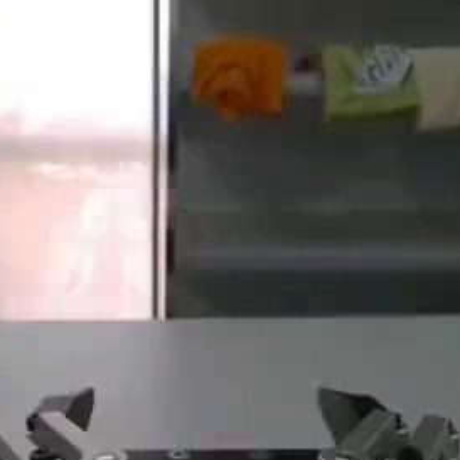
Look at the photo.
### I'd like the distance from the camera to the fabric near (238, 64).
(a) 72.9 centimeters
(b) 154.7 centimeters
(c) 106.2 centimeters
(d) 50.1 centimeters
c

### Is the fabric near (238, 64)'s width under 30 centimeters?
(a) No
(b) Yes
b

